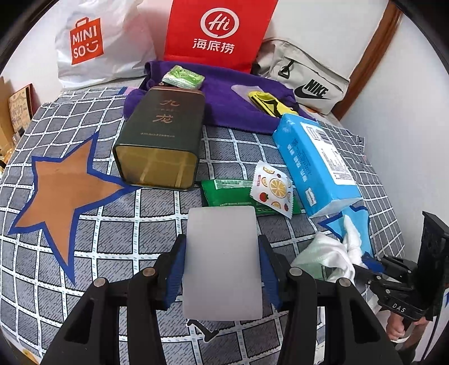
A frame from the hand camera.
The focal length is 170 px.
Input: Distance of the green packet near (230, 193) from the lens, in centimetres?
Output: 19.4
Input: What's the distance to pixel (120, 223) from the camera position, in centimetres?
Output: 14.8
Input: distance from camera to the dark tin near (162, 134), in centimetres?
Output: 13.7
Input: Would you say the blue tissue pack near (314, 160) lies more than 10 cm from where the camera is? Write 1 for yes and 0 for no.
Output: 1
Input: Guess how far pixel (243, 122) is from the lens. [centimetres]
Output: 25.3
